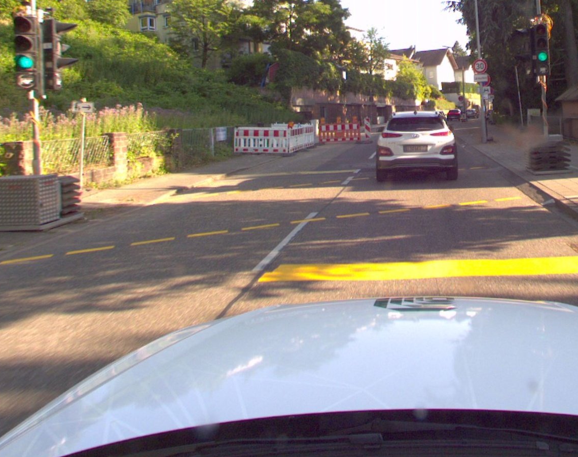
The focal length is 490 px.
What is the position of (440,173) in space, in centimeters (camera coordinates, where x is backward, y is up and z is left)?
(-1015, 106, -319)

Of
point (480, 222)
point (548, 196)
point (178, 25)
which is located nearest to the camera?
point (480, 222)

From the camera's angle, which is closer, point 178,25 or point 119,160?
point 119,160

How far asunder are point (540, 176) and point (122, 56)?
29553mm

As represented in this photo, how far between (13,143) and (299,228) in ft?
21.4

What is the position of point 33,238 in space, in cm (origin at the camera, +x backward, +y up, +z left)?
(-848, -2, 359)

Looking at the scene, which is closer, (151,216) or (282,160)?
(151,216)

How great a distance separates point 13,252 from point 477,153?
12650 mm

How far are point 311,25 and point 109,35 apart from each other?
1569 cm

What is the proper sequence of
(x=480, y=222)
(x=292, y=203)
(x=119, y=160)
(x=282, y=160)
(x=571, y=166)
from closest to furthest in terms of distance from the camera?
(x=480, y=222) < (x=292, y=203) < (x=571, y=166) < (x=119, y=160) < (x=282, y=160)

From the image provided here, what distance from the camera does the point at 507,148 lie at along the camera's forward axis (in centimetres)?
1577

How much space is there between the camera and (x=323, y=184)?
11.2m

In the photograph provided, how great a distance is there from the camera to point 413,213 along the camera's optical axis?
7.42 m

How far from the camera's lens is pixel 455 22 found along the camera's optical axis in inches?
1066

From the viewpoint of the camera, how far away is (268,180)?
12.8 meters

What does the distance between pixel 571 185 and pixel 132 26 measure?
52.5 meters

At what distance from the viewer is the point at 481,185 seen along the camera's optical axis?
9.47m

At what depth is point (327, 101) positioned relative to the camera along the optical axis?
1660 inches

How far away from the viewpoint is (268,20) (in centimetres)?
4369

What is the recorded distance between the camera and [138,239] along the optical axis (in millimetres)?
7625

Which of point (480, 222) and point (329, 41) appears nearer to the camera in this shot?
point (480, 222)

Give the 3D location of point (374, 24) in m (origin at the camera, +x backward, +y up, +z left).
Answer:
(-61.26, 26.26, -10.77)

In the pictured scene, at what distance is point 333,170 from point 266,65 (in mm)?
26642
